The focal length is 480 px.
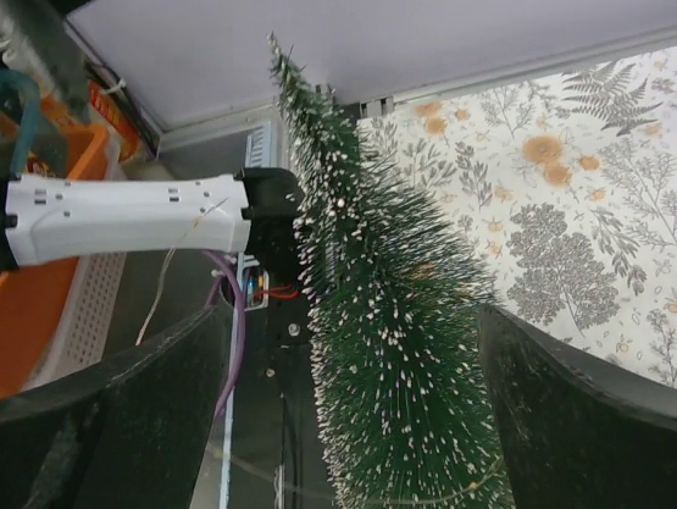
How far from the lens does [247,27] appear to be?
65.0 centimetres

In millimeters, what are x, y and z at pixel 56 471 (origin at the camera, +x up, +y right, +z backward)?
(-30, -39, -67)

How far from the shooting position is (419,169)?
24.00 inches

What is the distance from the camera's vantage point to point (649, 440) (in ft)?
0.20

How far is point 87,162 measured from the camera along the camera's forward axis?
571 millimetres

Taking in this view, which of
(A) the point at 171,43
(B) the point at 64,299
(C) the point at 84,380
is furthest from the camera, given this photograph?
(A) the point at 171,43

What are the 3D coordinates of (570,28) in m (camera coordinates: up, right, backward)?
(0.317, 0.326, -0.655)

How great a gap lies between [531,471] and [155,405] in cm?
8.2

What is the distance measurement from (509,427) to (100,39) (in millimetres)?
738

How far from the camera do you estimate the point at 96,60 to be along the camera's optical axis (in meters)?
0.68

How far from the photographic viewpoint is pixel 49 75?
0.472 feet

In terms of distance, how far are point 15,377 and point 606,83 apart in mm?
737

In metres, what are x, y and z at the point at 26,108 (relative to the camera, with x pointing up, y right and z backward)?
(0.168, -0.358, -0.555)

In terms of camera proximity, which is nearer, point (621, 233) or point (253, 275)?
point (621, 233)

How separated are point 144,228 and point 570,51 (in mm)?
602

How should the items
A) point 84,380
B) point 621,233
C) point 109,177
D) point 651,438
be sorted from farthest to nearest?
1. point 109,177
2. point 621,233
3. point 84,380
4. point 651,438

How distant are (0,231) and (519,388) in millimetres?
401

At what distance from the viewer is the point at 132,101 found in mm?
739

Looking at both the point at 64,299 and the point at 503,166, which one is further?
the point at 503,166

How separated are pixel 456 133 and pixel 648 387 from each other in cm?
57.7

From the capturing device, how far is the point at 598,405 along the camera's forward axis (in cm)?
7.4

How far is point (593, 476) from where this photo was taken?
7.6 centimetres

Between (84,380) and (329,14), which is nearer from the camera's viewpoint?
(84,380)
